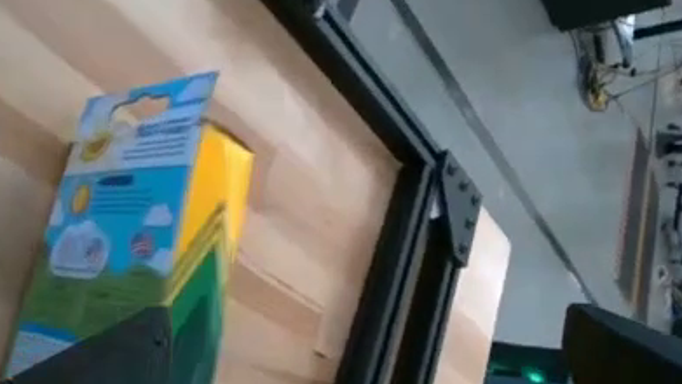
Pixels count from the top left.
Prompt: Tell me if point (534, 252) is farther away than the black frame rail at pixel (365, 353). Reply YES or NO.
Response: YES

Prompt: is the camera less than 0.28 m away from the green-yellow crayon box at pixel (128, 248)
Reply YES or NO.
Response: YES

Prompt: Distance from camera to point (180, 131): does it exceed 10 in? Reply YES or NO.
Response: NO

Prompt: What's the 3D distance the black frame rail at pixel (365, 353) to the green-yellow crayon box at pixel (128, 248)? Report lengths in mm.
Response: 190 mm

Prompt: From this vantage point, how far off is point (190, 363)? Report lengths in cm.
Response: 15.5 cm

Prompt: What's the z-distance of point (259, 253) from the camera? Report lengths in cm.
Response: 28.2 cm

